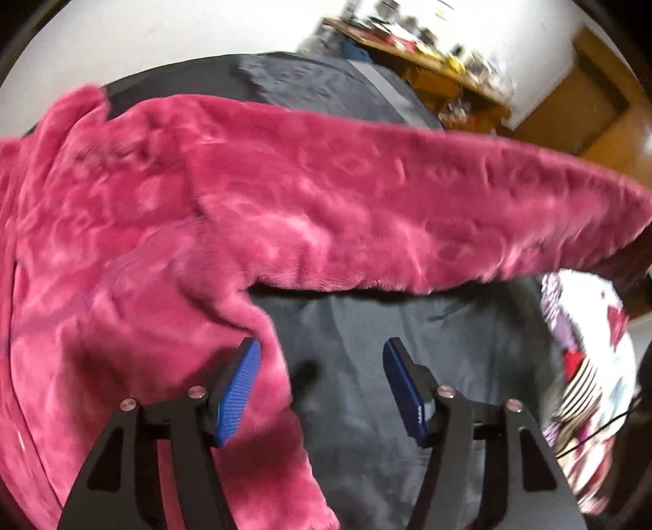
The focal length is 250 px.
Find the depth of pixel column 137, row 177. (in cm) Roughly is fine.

13

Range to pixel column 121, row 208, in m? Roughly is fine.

0.12

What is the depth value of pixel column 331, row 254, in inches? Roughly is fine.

6

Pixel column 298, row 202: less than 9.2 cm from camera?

Nope

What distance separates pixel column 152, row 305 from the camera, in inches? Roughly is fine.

4

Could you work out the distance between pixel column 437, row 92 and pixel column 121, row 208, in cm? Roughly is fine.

162

